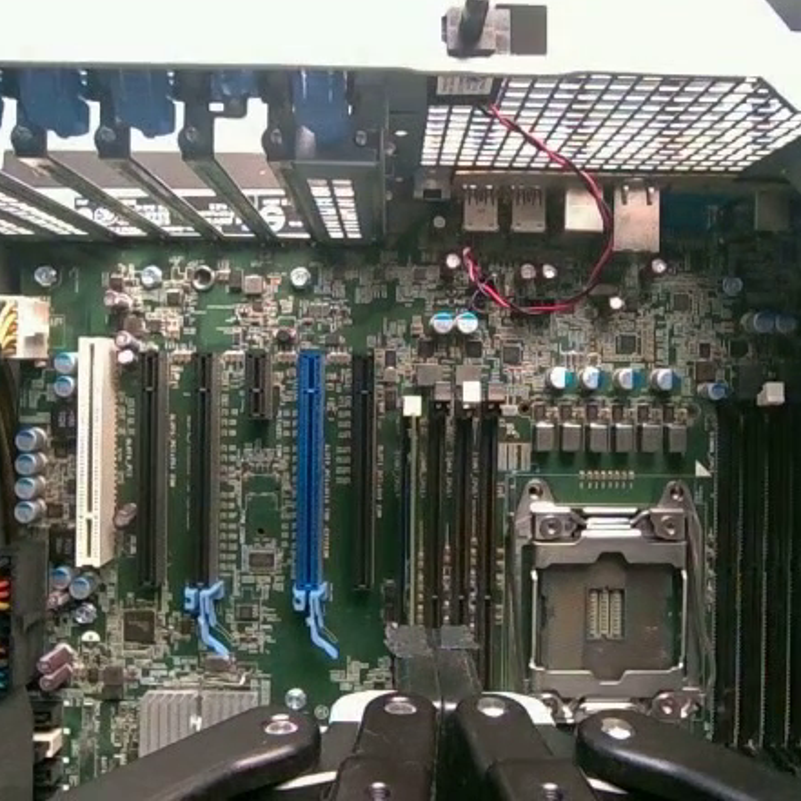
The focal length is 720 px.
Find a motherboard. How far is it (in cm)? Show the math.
Position in the image: (311, 451)
Edges: (21, 517), (724, 462)
Apparent span = sqrt((724 - 21)^2 + (517 - 462)^2) = 705 px
Physical span ≈ 27.5 cm
Depth = focal length * physical span / apparent span = 720 * 27.5 / 705 = 28.1 cm
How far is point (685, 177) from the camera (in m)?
0.251
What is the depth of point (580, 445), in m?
0.281
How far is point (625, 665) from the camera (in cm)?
27.9
